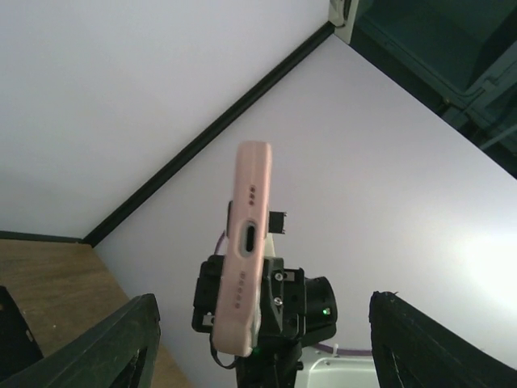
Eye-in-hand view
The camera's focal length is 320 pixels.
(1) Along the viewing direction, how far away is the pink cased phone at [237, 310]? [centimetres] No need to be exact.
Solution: 10 cm
